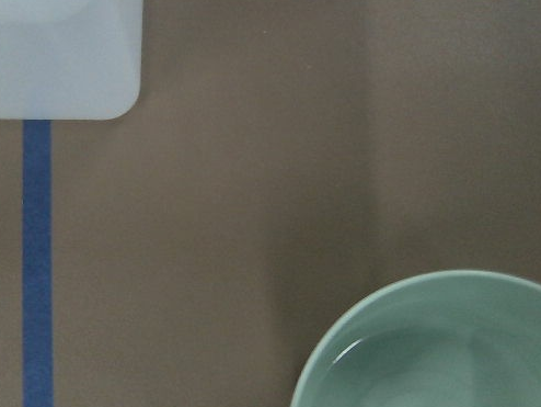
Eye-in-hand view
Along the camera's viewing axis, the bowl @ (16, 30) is 4.5 inches out.
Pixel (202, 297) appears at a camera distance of 7.2 inches.
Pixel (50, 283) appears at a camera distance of 7.2 inches.
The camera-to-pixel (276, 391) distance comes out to 7.2 inches.
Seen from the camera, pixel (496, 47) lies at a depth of 8.2 inches.
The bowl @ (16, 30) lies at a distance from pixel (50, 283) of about 3.9 inches.
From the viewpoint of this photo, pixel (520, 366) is 7.3 inches away.
